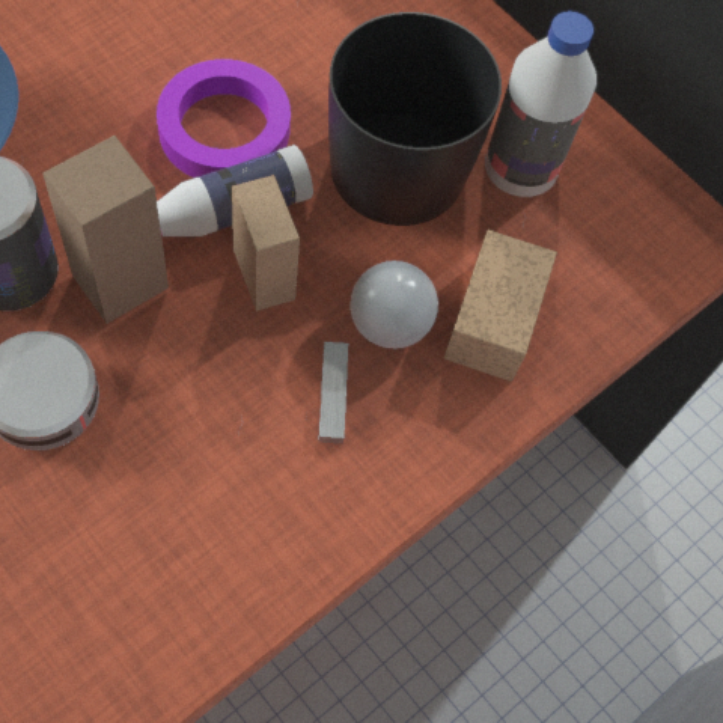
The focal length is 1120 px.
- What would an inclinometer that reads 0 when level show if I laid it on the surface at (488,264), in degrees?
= 0
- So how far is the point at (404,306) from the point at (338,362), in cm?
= 7.1
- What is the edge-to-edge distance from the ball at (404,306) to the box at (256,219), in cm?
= 4.4
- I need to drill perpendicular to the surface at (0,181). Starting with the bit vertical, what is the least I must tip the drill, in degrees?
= 0
